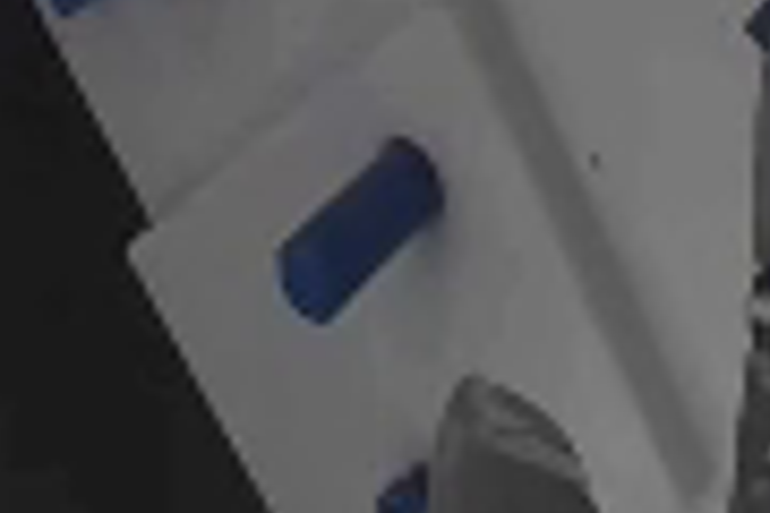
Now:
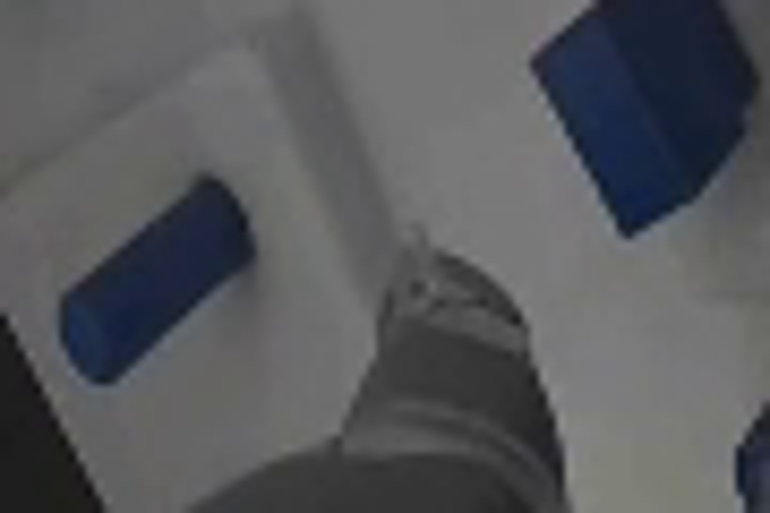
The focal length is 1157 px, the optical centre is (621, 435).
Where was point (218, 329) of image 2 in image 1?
[413, 271]
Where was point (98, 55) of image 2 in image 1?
[273, 59]
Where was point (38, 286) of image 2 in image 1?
[212, 288]
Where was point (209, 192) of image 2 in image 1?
[400, 150]
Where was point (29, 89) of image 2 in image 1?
[198, 106]
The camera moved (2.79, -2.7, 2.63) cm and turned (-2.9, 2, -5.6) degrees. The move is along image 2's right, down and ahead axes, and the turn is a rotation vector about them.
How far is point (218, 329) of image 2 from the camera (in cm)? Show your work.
In image 1: (413, 271)
Lens distortion: too large to triangulate
Depth ≈ 22.1 cm
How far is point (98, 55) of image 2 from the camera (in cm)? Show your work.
In image 1: (273, 59)
Lens distortion: too large to triangulate
Depth ≈ 22.2 cm
